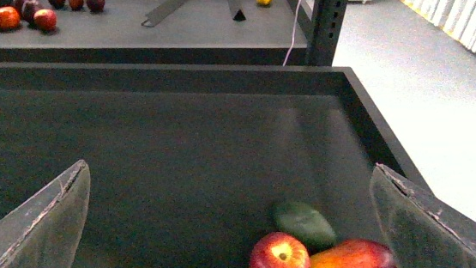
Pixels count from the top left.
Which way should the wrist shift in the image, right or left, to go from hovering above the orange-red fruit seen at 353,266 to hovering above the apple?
Left.
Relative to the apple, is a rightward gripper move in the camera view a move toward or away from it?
Toward.
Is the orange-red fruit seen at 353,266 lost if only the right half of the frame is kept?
No.
